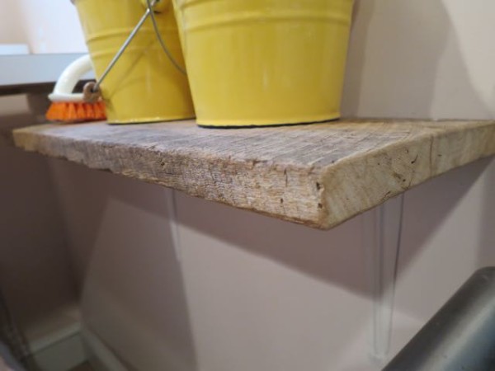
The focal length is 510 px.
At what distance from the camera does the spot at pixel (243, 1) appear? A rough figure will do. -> 42 centimetres
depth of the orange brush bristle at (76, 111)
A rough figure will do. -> 65 centimetres
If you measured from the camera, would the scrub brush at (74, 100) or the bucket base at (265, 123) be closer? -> The bucket base
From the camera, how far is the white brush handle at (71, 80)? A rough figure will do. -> 64 centimetres
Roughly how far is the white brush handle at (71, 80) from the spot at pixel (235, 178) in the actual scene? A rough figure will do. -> 38 centimetres
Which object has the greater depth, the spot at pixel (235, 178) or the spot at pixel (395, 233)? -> The spot at pixel (395, 233)
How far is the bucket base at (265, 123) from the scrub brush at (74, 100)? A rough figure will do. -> 30 centimetres
